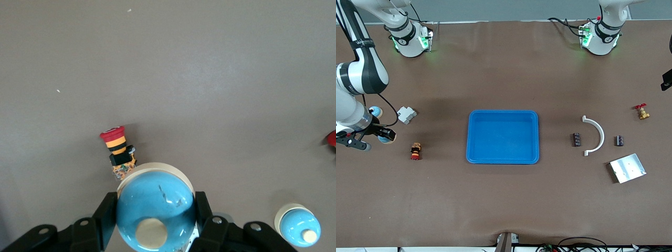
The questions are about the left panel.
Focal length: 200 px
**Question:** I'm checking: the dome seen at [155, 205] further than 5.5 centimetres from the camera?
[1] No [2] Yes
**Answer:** 2

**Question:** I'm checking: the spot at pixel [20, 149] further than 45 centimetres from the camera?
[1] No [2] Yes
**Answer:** 1

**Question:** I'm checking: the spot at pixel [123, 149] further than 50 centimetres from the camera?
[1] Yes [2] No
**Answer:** 2

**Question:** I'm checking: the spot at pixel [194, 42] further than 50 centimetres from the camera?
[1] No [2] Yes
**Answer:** 1

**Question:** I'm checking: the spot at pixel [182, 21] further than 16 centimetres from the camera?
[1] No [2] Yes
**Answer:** 2

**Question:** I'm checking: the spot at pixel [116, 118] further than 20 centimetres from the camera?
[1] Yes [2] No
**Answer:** 1

